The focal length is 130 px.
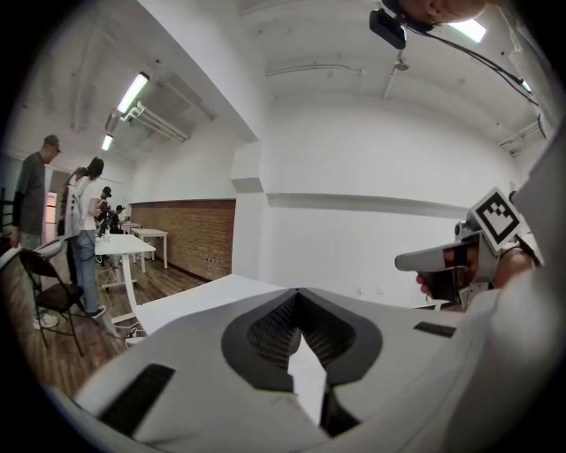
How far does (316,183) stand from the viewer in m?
1.415

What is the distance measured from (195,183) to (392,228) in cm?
285.8

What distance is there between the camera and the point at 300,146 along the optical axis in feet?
4.829

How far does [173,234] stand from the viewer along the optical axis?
6.812 ft

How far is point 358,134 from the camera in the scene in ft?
4.304

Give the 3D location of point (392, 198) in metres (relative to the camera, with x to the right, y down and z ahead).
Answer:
(1.152, -0.289, 1.233)

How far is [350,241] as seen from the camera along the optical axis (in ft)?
4.686

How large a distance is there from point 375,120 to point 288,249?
2003 millimetres

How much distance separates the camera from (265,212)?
1.572 m

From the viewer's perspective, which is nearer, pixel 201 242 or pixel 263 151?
pixel 263 151

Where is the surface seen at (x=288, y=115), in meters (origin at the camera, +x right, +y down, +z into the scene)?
(0.021, -1.498, 1.525)

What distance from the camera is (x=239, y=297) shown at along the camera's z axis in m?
0.517

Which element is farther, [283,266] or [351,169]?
[283,266]

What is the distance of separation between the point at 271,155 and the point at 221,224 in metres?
1.177

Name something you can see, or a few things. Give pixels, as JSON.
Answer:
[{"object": "chair", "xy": [49, 288]}]

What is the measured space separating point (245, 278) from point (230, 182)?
56.68 inches

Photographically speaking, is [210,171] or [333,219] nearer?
[333,219]

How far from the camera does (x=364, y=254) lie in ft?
4.531
